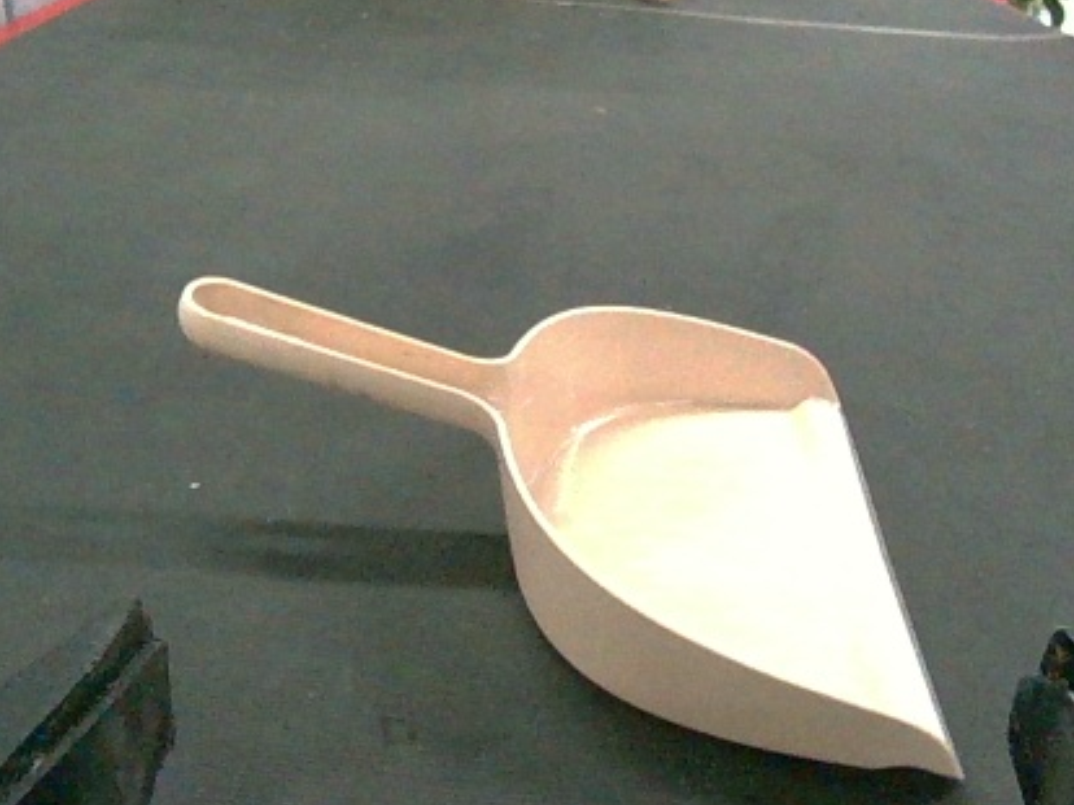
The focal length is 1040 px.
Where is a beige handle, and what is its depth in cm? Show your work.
Pixel: (239, 320)
Opposite edges: (179, 303), (489, 398)
Size in the image = √((489 - 179)² + (398 - 303)²) = 324 px
Actual size ≈ 12.1 cm
Depth = focal length · actual size / size in the image = 1040 · 12.1 / 324 = 38.8 cm
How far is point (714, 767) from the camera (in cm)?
33.6
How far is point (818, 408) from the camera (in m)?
0.510
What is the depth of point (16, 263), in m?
0.628
